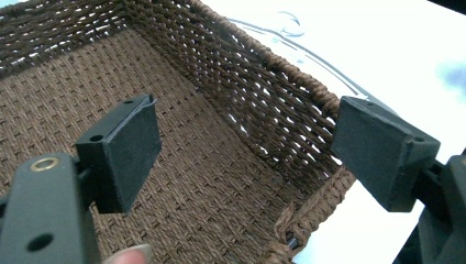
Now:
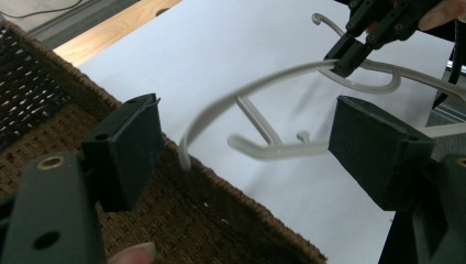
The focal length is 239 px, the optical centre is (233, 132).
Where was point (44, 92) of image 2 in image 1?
[110, 12]
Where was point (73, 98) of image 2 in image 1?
[134, 22]
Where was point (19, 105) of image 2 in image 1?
[88, 16]
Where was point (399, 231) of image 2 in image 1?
hidden
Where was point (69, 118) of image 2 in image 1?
[127, 39]
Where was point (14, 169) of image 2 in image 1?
[73, 69]
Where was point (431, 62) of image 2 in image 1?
out of view
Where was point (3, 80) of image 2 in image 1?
out of view
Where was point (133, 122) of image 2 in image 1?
on the gripper
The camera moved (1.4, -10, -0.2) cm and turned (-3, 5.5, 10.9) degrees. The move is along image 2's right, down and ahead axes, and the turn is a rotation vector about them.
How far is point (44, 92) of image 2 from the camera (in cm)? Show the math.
Match in image 1: (110, 12)
Lens distortion: small
Without the rotation = (110, 12) rotated by (3, -5.5, -10.9) degrees = (51, 18)
Parallax in y = 18 - 92 = -74 px
Pixels from centre = 18 - 132 = -114 px
Depth = (focal length * move down - pixels from centre * move ahead) / parallax = (239 * (-10) - (-114) * (-0.2)) / (-74) = (-2390 - 22.8) / (-74) = -2412.8 / (-74) = 32.6 cm
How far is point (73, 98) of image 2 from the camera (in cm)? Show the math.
Match in image 1: (134, 22)
Lens distortion: small
Without the rotation = (134, 22) rotated by (3, -5.5, -10.9) degrees = (81, 25)
Parallax in y = 25 - 98 = -73 px
Pixels from centre = 25 - 132 = -107 px
Depth = (focal length * move down - pixels from centre * move ahead) / parallax = (239 * (-10) - (-107) * (-0.2)) / (-73) = (-2390 - 21.4) / (-73) = -2411.4 / (-73) = 33.0 cm
